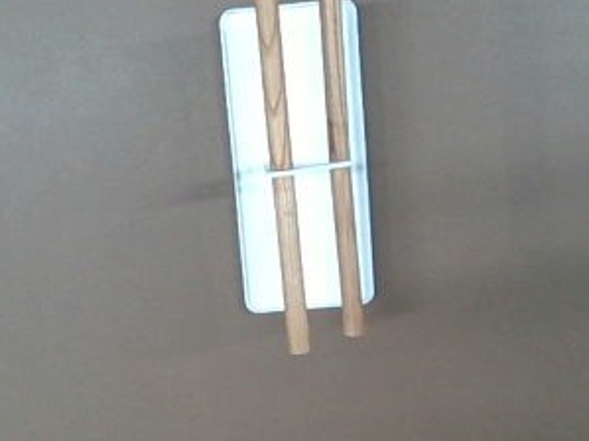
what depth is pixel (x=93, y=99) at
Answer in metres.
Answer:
I'd say 0.609 m.
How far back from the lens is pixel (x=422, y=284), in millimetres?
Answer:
Depth: 639 mm.
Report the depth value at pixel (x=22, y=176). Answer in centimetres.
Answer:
That's 61.4 cm.
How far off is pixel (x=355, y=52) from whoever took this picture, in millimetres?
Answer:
Approximately 610 mm.
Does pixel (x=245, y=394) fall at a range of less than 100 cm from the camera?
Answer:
yes
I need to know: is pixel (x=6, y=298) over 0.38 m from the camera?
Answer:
yes
